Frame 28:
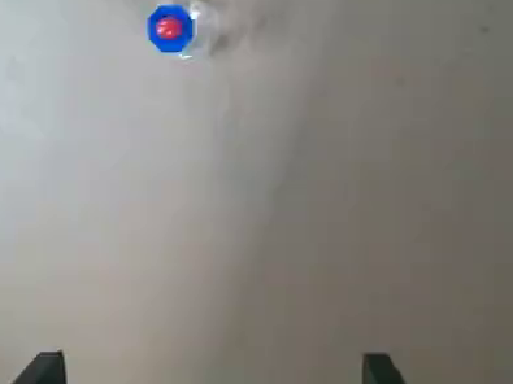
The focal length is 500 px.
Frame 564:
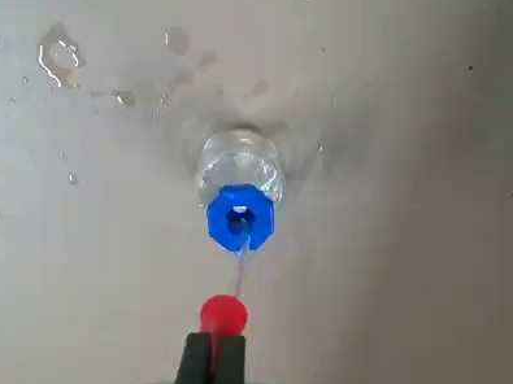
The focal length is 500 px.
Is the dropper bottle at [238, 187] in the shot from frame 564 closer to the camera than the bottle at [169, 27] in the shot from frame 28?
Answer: Yes
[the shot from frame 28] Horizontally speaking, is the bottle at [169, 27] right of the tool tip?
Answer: No
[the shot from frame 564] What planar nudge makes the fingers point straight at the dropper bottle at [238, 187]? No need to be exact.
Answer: 0 centimeters right; 4 centimeters up
